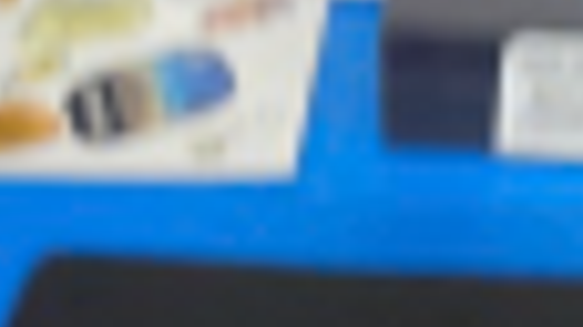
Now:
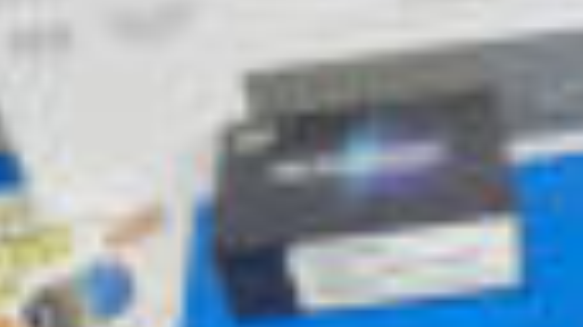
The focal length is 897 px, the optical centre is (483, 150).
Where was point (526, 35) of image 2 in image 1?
out of view
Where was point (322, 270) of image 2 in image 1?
[541, 88]
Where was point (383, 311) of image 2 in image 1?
out of view
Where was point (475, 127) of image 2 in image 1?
out of view
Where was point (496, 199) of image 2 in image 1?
out of view
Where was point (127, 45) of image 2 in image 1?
out of view
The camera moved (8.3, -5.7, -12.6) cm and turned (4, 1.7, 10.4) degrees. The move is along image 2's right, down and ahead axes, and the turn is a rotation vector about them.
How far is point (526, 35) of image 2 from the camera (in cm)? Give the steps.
In image 1: out of view, so can't triangulate
Depth by eye ≈ 45.4 cm
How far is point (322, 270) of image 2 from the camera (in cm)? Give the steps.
In image 1: (541, 88)
Lens distortion: small
Corrected for the turn = (541, 88) rotated by (-4, -1.7, -10.4) degrees = (508, 143)
Shift in x = 508 − 322 = 186 px
Pixels from centre = 508 − 483 = 25 px
Depth = (focal length × move right − pixels from centre × move ahead) ÷ shift = (897 × 8.3 − 25 × (-12.6)) ÷ 186 = (7445.1 − (-315)) ÷ 186 = 7760.1 ÷ 186 = 41.7 cm
